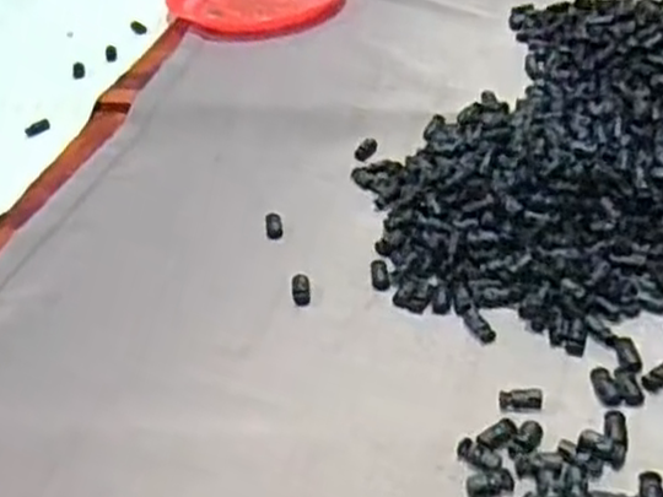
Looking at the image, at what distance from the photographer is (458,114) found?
0.865 metres

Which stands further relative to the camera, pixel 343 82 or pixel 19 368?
pixel 343 82

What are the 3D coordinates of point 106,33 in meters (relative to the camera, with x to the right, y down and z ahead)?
(-0.292, -0.278, 1.130)

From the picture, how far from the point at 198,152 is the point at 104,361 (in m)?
0.288

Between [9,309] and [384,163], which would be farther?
[384,163]

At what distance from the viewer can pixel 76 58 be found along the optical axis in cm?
106.6

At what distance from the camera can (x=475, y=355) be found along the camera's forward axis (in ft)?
2.036

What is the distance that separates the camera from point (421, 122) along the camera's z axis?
0.884m

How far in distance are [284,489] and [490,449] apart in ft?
0.424

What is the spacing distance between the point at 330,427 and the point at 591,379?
0.579 ft

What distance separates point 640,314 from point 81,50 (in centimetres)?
75.8

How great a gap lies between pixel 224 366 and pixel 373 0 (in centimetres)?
64.0

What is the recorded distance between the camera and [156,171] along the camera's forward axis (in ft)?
2.772

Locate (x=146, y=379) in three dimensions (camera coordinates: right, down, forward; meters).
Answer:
(-0.133, 0.094, 0.629)

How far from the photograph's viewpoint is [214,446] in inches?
23.02

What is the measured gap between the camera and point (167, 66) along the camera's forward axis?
3.423ft

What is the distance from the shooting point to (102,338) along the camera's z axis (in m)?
0.664

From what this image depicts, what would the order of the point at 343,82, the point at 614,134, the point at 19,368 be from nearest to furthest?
the point at 19,368 → the point at 614,134 → the point at 343,82

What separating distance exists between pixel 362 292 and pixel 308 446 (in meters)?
0.150

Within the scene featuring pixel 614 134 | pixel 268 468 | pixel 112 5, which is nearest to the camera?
pixel 268 468

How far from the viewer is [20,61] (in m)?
1.089

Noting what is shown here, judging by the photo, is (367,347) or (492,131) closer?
(367,347)

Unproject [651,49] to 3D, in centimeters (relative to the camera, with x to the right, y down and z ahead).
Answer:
(30.9, -19.2, 85.4)
